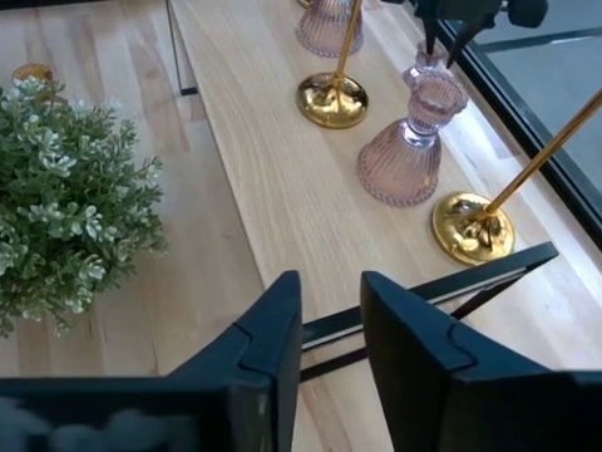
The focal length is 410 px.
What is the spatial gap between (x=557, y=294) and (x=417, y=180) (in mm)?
287

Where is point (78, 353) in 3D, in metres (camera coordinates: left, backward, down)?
(0.209, -0.380, 0.119)

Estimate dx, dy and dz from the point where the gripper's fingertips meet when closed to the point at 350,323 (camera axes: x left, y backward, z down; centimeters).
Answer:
(-1.9, -13.2, 3.9)

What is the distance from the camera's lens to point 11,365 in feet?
1.206

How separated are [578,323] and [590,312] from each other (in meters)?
0.024

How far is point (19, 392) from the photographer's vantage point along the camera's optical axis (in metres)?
0.033

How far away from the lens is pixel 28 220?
0.838ft

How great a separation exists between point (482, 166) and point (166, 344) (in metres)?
0.457

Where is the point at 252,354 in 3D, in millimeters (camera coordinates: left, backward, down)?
(8, -64, 20)

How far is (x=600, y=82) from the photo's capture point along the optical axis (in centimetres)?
210.8

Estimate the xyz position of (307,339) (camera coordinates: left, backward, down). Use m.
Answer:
(-0.004, -0.233, 0.065)

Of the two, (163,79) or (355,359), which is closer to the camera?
(355,359)

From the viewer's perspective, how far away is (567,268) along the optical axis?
492 mm

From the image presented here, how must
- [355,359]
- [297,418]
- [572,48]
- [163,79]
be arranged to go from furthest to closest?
1. [572,48]
2. [163,79]
3. [355,359]
4. [297,418]

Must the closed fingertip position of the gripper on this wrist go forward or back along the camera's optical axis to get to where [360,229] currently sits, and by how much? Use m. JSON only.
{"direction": "forward", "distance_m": 0.203}

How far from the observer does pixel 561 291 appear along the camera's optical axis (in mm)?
475

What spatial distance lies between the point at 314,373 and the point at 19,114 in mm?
319

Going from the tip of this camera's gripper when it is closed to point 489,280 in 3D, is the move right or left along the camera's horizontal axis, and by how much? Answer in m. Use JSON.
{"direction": "right", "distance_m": 0.114}

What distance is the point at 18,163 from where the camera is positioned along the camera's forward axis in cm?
25.0

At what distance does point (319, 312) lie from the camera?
27.7 cm

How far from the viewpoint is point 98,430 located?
3.4 cm

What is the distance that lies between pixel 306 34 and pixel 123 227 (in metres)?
0.256

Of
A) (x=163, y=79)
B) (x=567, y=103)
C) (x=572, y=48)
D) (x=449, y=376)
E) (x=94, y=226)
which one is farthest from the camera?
(x=572, y=48)

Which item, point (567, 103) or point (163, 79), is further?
point (567, 103)

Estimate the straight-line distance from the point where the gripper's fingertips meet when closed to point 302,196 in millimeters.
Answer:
215

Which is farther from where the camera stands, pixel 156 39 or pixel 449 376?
pixel 156 39

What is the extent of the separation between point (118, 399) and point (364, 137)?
0.345 m
